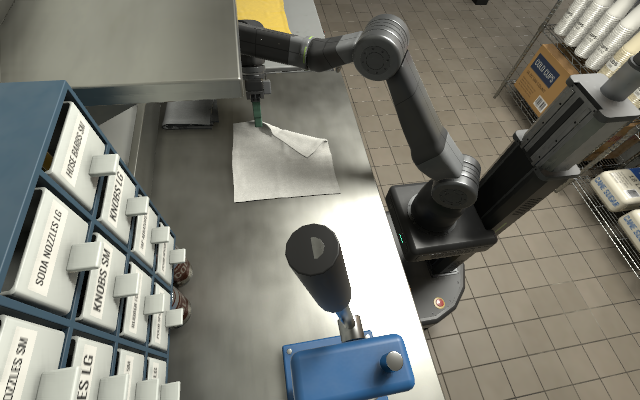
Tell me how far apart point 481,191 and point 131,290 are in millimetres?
1022

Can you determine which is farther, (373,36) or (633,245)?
(633,245)

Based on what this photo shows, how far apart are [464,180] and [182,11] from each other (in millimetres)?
716

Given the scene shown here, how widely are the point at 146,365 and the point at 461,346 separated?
1522mm

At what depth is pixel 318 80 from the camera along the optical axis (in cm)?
111.2

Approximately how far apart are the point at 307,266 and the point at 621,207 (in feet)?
7.50

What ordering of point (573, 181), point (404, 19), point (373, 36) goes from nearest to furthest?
point (373, 36), point (573, 181), point (404, 19)

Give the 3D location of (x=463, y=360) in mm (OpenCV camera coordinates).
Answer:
(667, 746, 1495)

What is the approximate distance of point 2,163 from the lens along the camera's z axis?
237mm

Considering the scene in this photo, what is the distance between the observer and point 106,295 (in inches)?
12.44

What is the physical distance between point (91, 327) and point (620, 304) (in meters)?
2.32

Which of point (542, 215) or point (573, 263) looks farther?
point (542, 215)

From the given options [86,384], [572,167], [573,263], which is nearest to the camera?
[86,384]

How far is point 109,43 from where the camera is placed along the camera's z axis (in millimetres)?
401

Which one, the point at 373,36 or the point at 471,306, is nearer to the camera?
the point at 373,36

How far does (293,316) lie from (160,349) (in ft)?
1.00

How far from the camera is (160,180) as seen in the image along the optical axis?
0.85 m

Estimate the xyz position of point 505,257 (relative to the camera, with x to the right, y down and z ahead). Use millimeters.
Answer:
(1032, 320, 1791)

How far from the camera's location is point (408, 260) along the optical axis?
1033 millimetres

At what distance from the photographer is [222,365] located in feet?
2.10

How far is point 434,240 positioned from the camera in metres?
1.00

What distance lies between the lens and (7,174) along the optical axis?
23.3cm

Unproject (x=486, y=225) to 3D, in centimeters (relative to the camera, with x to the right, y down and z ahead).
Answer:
(54.6, 8.4, 105.6)
